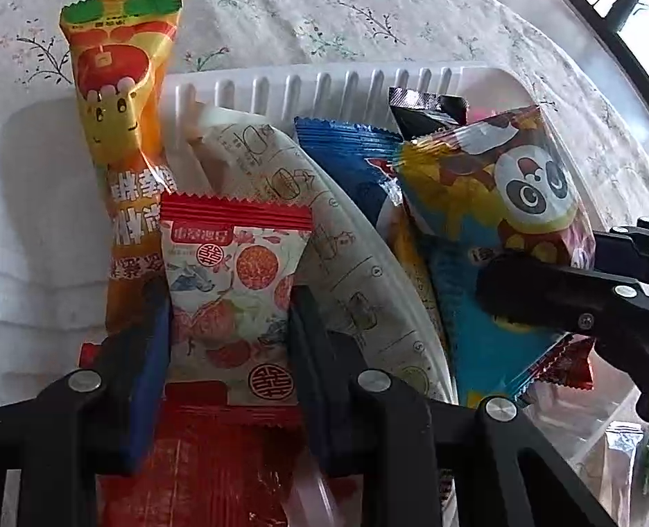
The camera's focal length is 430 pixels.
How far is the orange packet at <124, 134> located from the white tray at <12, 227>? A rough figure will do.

5cm

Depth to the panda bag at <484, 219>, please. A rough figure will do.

12cm

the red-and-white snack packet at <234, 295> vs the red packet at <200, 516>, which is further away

The red-and-white snack packet

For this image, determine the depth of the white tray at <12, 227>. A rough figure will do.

11cm

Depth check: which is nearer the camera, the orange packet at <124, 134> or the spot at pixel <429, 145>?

The orange packet at <124, 134>

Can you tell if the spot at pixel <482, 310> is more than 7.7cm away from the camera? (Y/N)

Y

